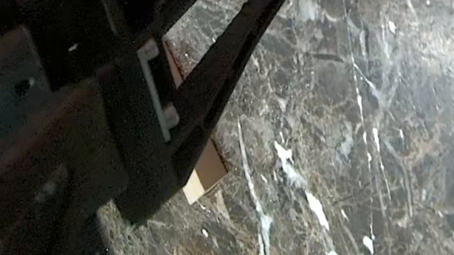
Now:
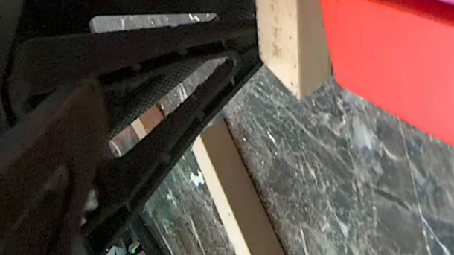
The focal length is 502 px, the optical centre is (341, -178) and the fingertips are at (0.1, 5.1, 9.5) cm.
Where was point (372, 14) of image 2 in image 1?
out of view
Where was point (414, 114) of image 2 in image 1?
out of view
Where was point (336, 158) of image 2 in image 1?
[281, 39]
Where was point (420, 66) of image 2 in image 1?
out of view
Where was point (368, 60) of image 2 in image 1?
out of view
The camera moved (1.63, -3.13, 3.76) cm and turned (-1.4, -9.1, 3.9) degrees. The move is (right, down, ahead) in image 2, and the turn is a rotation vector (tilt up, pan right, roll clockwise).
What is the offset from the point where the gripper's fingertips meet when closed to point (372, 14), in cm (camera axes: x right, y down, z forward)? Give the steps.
Same point in image 1: out of view, so can't triangulate
Depth ~ 12.4 cm
Right of the camera ~ 0.8 cm
Down from the camera ~ 4.4 cm
From the fingertips = (right, down, depth) - fingertips = (0.8, 4.4, 12.4) - (0.1, 5.1, 9.5) = (0.7, -0.7, 2.9) cm
Is that point where the fingertips would close? no
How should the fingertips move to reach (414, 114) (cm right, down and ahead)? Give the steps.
Same point in image 1: out of view, so can't triangulate
Depth ~ 11.9 cm
Right of the camera ~ 1.7 cm
Down from the camera ~ 6.4 cm
From the fingertips = (right, down, depth) - fingertips = (1.7, 6.4, 11.9) - (0.1, 5.1, 9.5) = (1.6, 1.3, 2.4) cm
Is that point where the fingertips would close? no
